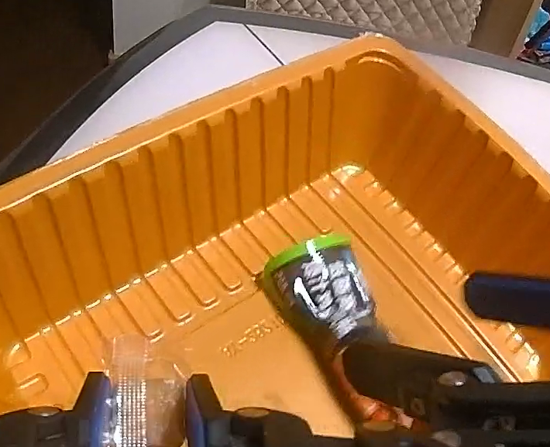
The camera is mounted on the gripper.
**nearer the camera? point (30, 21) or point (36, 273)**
point (36, 273)

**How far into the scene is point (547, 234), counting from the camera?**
about 26 cm

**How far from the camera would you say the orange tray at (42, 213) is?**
about 21 cm

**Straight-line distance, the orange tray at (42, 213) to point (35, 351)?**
about 7 cm

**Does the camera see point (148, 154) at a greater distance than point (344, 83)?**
no

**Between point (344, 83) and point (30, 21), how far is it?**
about 157 cm

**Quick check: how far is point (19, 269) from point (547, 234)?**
about 24 cm

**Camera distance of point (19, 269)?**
about 21 cm

